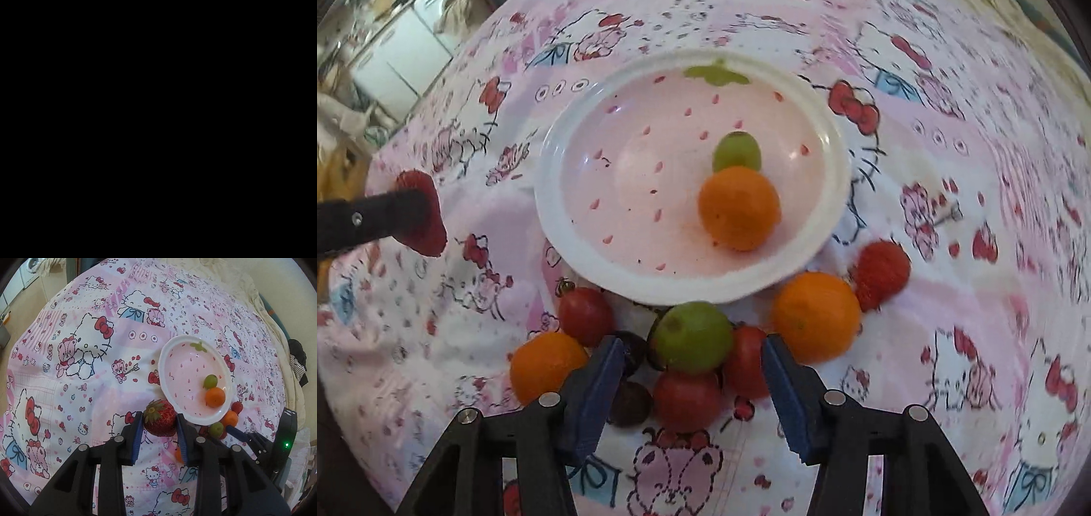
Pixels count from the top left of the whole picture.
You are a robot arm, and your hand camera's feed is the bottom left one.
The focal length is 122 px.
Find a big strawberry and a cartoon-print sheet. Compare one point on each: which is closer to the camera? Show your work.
Big strawberry: at (159, 420), depth ≈ 10.4 cm
Cartoon-print sheet: at (79, 381), depth ≈ 15.4 cm
Comparison: 10.4 < 15.4
Answer: big strawberry
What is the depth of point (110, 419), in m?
0.164
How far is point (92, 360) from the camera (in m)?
0.186
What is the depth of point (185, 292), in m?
0.343
